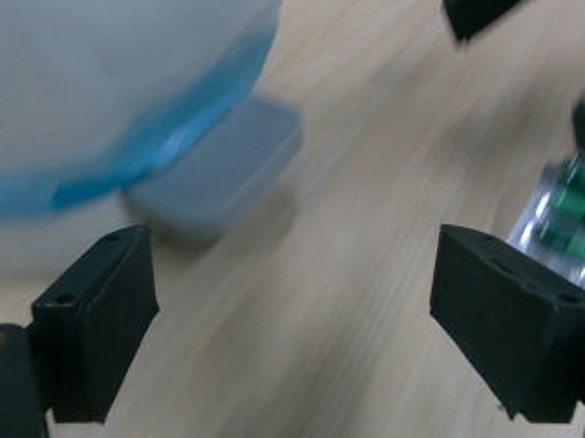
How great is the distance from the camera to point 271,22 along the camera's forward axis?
14.7cm

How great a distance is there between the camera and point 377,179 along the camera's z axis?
0.179 meters

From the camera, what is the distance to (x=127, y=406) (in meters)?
0.115

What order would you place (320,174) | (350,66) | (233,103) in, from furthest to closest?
(350,66)
(320,174)
(233,103)

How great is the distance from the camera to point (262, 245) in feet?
0.505

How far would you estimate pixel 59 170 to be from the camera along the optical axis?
0.324 ft

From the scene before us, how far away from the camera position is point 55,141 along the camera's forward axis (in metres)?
0.093

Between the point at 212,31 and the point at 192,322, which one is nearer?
the point at 212,31

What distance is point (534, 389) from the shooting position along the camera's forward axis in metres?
0.066

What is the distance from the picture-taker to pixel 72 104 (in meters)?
0.088

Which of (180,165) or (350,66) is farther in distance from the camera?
(350,66)

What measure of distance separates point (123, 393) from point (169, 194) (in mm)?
64

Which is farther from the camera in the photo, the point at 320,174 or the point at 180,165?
the point at 320,174

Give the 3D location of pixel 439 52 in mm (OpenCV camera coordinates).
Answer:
(91, -104, 254)

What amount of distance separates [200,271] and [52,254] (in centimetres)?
5.5

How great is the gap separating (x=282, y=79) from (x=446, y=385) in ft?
0.580

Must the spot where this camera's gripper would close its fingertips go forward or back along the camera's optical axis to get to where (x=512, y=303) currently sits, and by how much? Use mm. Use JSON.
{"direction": "back", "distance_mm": 44}

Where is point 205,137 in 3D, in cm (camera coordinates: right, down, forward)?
(-3.4, -3.1, 15.1)

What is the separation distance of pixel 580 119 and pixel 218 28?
0.103 metres

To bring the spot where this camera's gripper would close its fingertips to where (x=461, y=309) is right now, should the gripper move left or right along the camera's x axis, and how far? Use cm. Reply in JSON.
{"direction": "right", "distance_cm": 3.4}

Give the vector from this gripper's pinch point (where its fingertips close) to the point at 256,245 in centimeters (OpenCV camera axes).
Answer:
(-1.5, 0.3, 4.0)

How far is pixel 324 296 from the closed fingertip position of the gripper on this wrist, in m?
0.035

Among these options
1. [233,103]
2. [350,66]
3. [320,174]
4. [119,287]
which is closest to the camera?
[119,287]

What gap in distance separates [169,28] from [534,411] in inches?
4.12

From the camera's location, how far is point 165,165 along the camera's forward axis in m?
0.136

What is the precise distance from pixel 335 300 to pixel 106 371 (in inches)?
3.43

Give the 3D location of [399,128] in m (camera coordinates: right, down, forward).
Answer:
(0.053, -0.045, 0.203)
